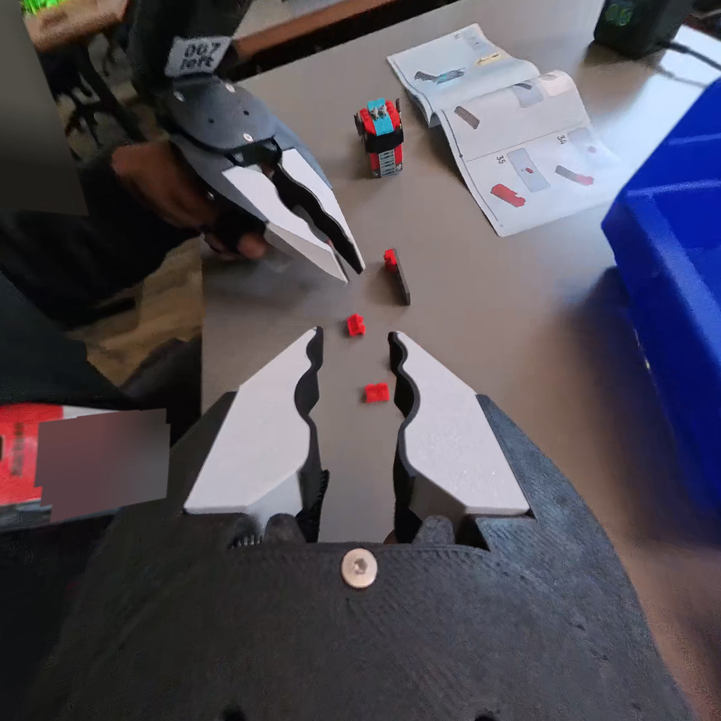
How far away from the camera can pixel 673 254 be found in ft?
0.529

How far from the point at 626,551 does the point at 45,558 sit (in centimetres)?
28.7

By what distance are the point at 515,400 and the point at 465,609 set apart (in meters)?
0.171

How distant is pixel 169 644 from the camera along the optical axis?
0.138 feet

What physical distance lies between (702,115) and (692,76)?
0.268 meters

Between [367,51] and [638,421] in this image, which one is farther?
[367,51]

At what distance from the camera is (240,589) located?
0.047 metres

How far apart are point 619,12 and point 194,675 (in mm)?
579

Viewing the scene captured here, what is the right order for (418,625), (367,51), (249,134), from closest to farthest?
(418,625) < (249,134) < (367,51)

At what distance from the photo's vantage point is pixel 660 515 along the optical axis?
15.6 centimetres

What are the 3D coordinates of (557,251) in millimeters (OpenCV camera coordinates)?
(155, -87, 239)

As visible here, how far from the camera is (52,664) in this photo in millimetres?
43

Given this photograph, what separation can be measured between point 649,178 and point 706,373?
0.119m

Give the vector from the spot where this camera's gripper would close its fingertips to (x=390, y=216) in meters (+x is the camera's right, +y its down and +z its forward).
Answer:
(0.030, -0.123, 0.137)

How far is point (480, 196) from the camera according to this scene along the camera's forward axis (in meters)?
0.280

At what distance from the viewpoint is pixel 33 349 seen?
0.194 metres

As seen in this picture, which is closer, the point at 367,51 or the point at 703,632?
the point at 703,632

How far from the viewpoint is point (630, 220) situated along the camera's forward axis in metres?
0.180

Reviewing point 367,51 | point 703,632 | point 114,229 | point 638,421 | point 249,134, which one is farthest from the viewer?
point 367,51

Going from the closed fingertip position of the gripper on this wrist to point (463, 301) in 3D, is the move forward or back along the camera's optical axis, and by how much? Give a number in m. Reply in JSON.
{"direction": "forward", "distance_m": 0.081}

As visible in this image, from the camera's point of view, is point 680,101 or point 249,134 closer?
point 249,134

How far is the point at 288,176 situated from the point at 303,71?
1.316 feet

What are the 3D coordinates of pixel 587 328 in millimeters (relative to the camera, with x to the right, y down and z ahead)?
(155, -22, 207)

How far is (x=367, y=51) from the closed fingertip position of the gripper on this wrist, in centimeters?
53.7

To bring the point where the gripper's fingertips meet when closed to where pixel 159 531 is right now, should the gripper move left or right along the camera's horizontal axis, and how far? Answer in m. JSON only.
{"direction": "left", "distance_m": 0.037}

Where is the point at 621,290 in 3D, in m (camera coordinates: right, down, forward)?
(0.185, -0.050, 0.214)

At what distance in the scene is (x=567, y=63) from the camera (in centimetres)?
34.6
